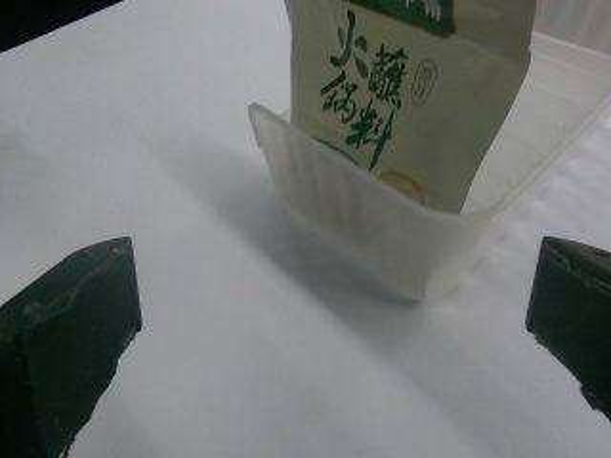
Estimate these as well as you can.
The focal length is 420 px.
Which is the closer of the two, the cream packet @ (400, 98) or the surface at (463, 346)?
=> The cream packet @ (400, 98)
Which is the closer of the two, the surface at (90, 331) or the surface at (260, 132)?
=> The surface at (90, 331)
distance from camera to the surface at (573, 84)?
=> 25.8 cm
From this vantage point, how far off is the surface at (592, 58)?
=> 25.4 cm
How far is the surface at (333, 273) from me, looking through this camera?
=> 24.6 cm
